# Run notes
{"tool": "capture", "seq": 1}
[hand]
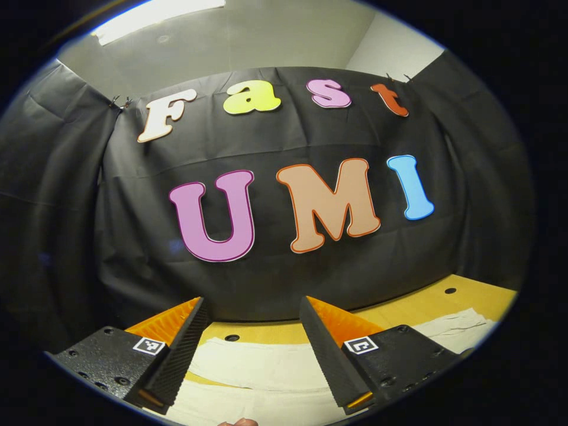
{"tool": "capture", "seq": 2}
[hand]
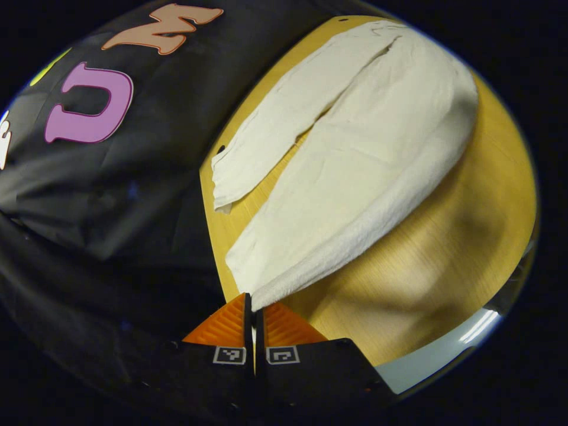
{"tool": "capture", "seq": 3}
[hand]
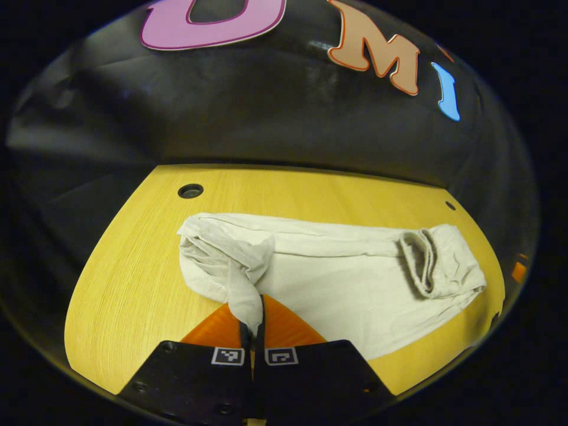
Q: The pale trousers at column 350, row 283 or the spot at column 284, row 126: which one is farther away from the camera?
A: The spot at column 284, row 126.
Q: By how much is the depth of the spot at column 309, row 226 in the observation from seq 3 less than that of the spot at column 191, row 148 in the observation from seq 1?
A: 32.4 cm.
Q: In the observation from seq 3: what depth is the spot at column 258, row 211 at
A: Approx. 35.0 cm.
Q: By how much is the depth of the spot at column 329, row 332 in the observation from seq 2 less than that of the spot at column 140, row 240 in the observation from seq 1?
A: 40.3 cm.
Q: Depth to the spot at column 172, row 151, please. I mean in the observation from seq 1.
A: Approx. 60.8 cm.
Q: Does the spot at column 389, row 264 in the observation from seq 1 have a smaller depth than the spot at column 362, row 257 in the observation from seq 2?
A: No.
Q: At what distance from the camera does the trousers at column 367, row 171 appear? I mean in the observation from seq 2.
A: Approx. 18.3 cm.
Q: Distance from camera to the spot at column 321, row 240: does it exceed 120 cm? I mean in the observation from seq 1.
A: No.
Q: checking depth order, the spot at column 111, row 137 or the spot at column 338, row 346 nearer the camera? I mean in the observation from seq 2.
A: The spot at column 338, row 346.
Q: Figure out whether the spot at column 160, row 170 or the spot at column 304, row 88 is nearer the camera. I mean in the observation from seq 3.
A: The spot at column 304, row 88.
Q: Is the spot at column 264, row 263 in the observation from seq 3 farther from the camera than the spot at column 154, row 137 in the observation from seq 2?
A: No.
